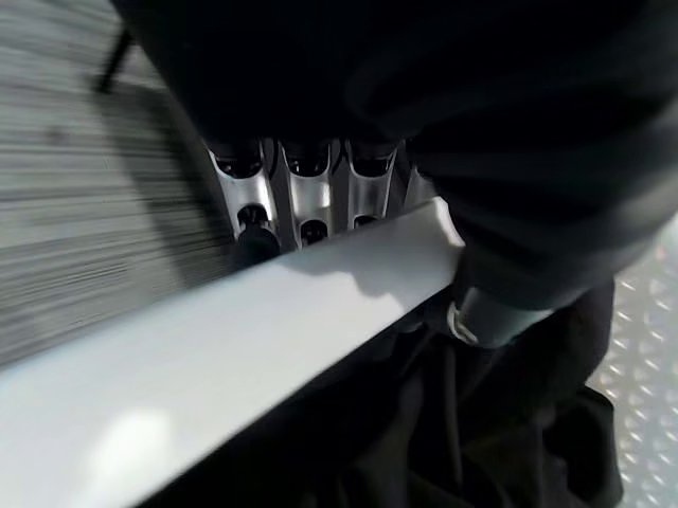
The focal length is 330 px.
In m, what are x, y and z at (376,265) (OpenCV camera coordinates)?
(0.009, -0.003, 0.096)

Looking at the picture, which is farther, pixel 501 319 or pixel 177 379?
pixel 501 319

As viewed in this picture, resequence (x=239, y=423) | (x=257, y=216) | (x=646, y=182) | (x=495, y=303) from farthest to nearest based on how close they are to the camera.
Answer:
(x=257, y=216)
(x=495, y=303)
(x=239, y=423)
(x=646, y=182)

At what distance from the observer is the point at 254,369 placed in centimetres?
7.4

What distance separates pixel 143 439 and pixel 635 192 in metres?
0.092

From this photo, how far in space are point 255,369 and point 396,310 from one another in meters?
0.044

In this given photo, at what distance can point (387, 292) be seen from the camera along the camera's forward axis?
0.096 meters

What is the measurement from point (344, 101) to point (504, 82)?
0.099 ft

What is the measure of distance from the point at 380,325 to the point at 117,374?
6.3cm

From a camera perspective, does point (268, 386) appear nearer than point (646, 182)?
No

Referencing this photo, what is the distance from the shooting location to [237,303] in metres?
0.075

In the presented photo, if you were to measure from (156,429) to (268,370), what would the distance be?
0.92 inches

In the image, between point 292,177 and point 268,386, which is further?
point 292,177

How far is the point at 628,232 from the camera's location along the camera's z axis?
0.180 ft

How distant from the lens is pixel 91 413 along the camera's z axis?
0.058 m

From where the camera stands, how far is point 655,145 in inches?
1.70

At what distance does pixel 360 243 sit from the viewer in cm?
9.5

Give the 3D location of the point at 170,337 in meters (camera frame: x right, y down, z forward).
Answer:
(-0.035, 0.013, 0.066)

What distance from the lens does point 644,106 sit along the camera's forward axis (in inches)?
1.59

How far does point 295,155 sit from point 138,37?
0.068 m

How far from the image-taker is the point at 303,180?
0.463 ft

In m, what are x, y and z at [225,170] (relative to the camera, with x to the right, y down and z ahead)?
(-0.046, -0.040, 0.127)

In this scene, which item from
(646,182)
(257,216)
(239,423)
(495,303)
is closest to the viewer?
(646,182)
